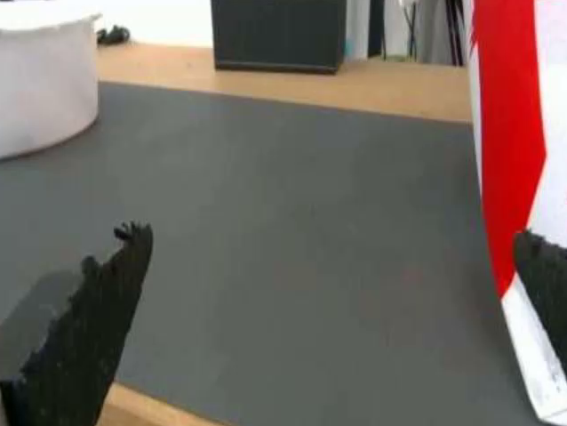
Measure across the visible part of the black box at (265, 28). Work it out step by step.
True size ≈ 20.9 cm
Endpoints: (213, 28), (345, 28)
Size in pixels = 345 − 213 = 132 px
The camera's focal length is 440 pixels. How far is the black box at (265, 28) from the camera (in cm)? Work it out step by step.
Distance from the camera = focal length × true size ÷ size in pixels = 440 × 20.9 ÷ 132 = 69.7 cm
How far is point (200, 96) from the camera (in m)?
0.61
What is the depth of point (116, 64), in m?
0.77
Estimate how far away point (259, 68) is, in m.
0.71
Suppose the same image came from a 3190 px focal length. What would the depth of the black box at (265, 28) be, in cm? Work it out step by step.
Distance from the camera = focal length × true size ÷ size in pixels = 3190 × 20.9 ÷ 132 = 505.1 cm
